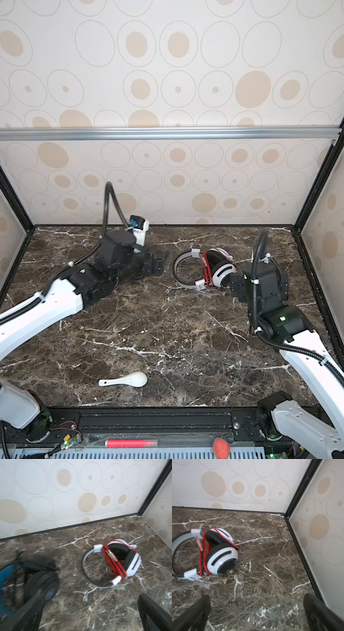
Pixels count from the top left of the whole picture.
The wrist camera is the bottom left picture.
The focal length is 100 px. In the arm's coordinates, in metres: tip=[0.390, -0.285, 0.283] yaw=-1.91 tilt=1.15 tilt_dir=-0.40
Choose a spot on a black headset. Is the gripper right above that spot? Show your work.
Black headset: pixel (40, 580)
Going straight down, the gripper lands at: (77, 619)
Error right in the image ~ -0.108 m
Error up in the image ~ 0.073 m
Image right, in the arm's axes = (cos(yaw), sin(yaw)) = (cos(-1.91), sin(-1.91)) = (-0.333, -0.943)
Image up, in the arm's axes = (-sin(yaw), cos(yaw)) = (0.943, -0.333)
Move = error right * image right + error up * image up = -0.108 * (-0.333, -0.943) + 0.073 * (0.943, -0.333) = (0.105, 0.078) m
Goal = tip + move = (0.390, -0.285) + (0.105, 0.078) = (0.495, -0.207) m
Length of the move = sqrt(0.105**2 + 0.078**2) = 0.131 m
Lined up (within 0.02 m)? 0.131 >= 0.02, so no
